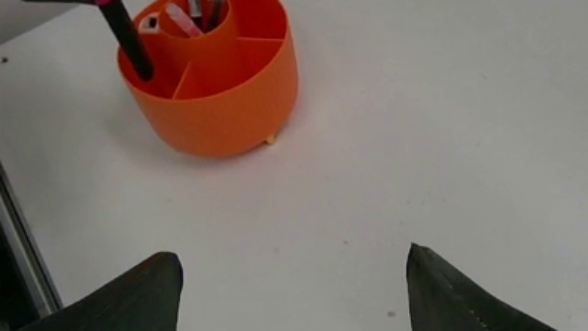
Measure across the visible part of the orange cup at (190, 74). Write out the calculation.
Physical size ≈ 14.2 cm
Edge pixels: (127, 83), (295, 60)
Size in the image = sqrt((295 - 127)^2 + (83 - 60)^2) = 170 px
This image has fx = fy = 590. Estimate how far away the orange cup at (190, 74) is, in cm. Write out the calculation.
Distance = focal length * physical size / size in the image = 590 * 14.2 / 170 = 49.3 cm
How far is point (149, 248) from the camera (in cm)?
49.3
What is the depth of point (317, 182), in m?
0.507
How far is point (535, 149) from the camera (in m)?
0.497
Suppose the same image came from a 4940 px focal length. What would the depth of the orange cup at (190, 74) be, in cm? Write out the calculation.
Distance = focal length * physical size / size in the image = 4940 * 14.2 / 170 = 412.6 cm
